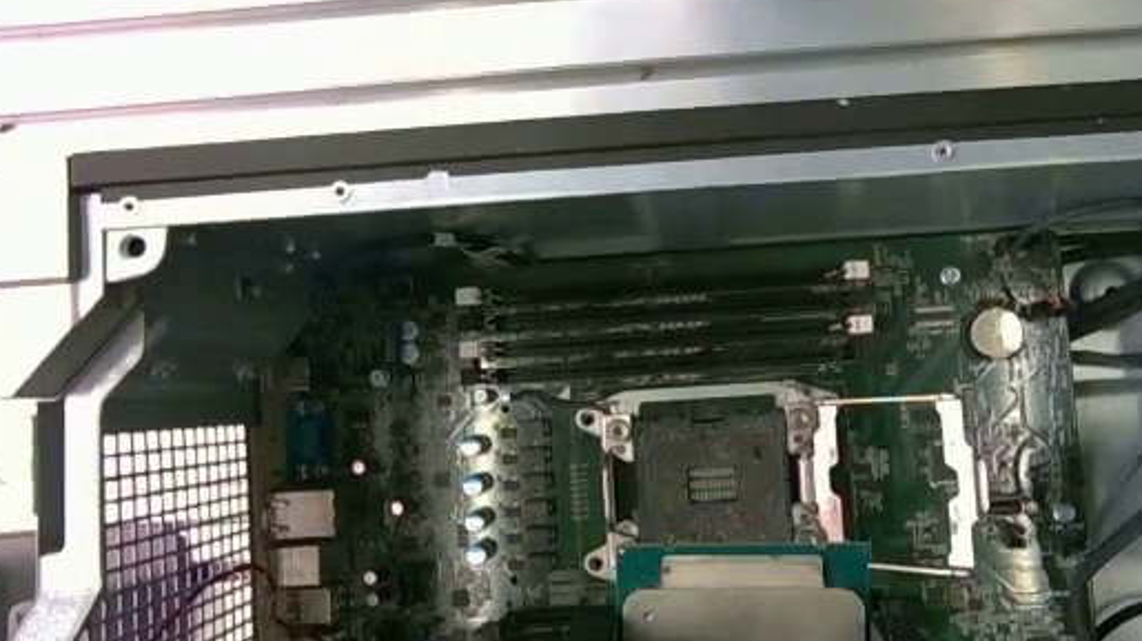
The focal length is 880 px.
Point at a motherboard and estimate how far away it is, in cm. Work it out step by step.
Location: (500, 424)
Endpoints: (271, 512), (1079, 483)
Apparent size = sqrt((1079 - 271)**2 + (512 - 483)**2) = 809 px
Actual size ~ 30.2 cm
Depth = focal length * actual size / apparent size = 880 * 30.2 / 809 = 32.9 cm
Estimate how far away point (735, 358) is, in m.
0.34
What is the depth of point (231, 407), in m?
0.30
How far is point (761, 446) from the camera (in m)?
0.34
